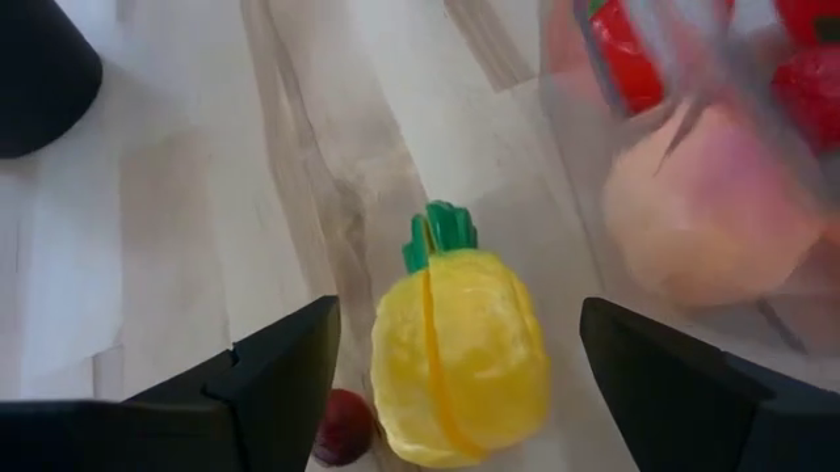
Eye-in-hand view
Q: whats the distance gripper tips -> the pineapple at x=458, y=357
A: 1.3cm
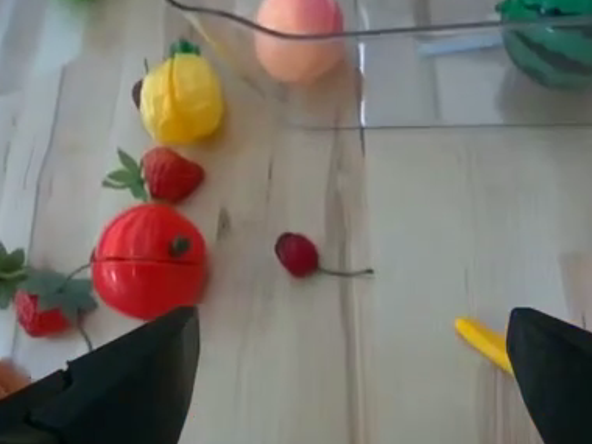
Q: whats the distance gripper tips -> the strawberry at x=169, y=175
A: 21.1cm
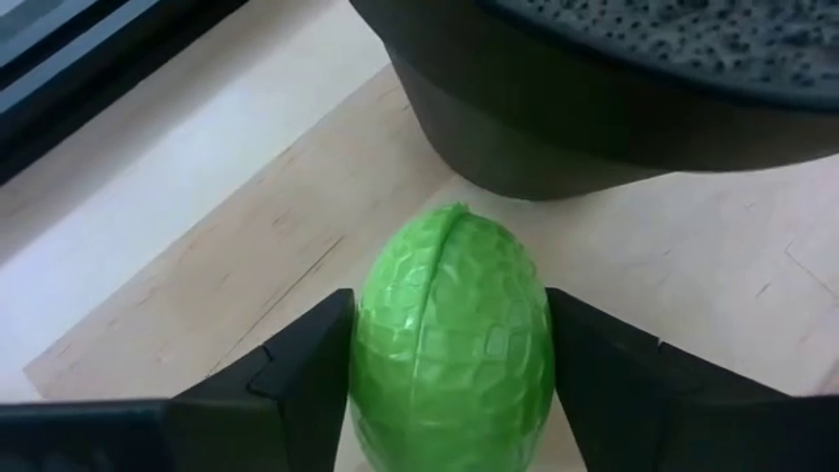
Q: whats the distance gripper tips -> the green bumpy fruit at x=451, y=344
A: 2.7cm
